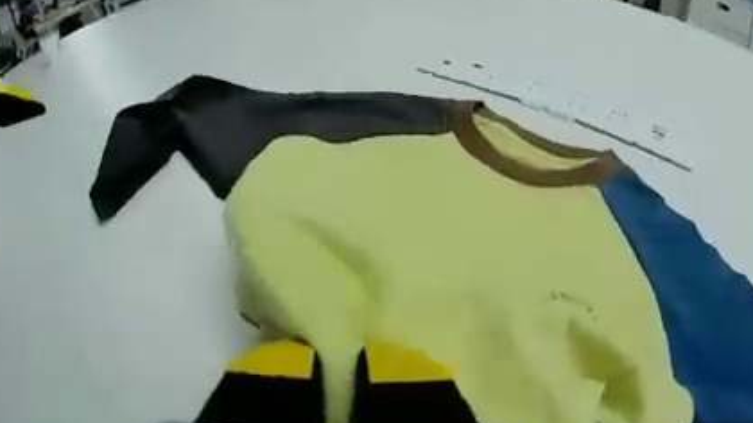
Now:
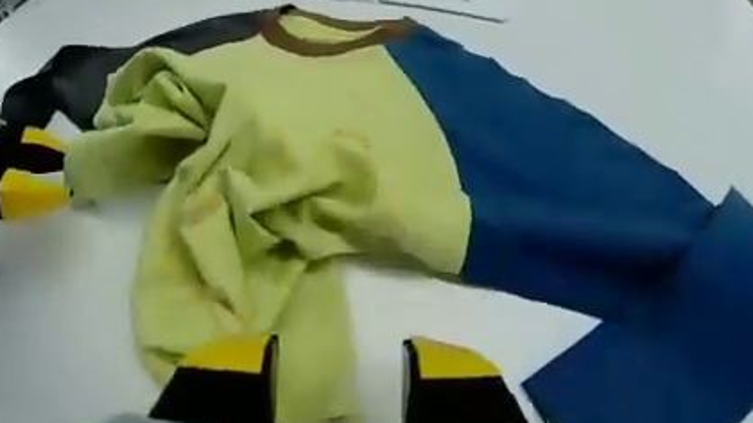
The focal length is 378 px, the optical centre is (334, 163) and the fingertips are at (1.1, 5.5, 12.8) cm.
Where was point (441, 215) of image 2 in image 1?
[670, 414]
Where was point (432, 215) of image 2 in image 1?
[656, 410]
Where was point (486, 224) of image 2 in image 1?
out of view
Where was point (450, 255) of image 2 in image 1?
out of view
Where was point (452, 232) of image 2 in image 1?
out of view
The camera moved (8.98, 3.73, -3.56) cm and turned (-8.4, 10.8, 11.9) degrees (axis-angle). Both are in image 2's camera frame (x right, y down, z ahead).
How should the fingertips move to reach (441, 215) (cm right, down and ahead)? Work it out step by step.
Match in image 1: (670, 414)
Lens distortion: too large to triangulate
Estimated depth ≈ 15.2 cm
Right of the camera ≈ 4.5 cm
Down from the camera ≈ 2.2 cm
From the fingertips = (right, down, depth) − fingertips = (4.5, 2.2, 15.2) − (1.1, 5.5, 12.8) = (3.4, -3.3, 2.4) cm
If I closed now, would that point be between the fingertips? no
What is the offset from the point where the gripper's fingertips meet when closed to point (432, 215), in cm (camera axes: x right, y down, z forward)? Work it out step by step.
Match in image 1: (656, 410)
Lens distortion: too large to triangulate
Estimated depth ≈ 15.2 cm
Right of the camera ≈ 4.1 cm
Down from the camera ≈ 2.2 cm
From the fingertips = (right, down, depth) − fingertips = (4.1, 2.2, 15.2) − (1.1, 5.5, 12.8) = (3.0, -3.3, 2.4) cm
If I closed now, would that point be between the fingertips? no
